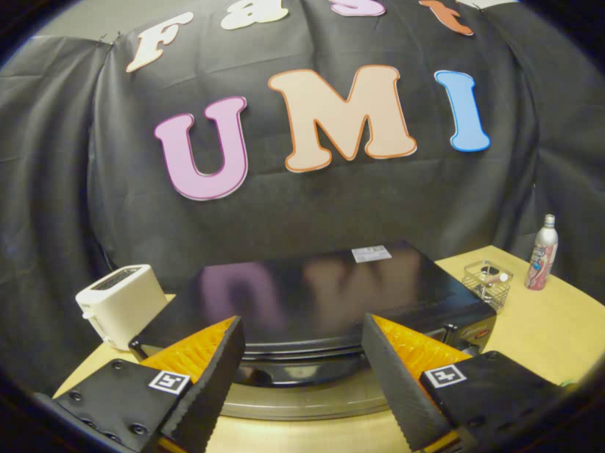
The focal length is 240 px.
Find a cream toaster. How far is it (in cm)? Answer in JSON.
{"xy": [117, 303], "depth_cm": 33.8}
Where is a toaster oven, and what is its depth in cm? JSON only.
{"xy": [306, 297], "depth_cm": 23.4}
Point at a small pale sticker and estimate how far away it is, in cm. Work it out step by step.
Pixel: (370, 254)
Edge pixels: (352, 256), (389, 251)
Size in the image = √((389 - 352)² + (256 - 251)²) = 37 px
Real size ≈ 5.4 cm
Distance from the camera = focal length · real size / size in the image = 240 · 5.4 / 37 = 35.0 cm
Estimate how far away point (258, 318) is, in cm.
20.4
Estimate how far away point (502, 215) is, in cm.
63.5
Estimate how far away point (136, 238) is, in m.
0.67
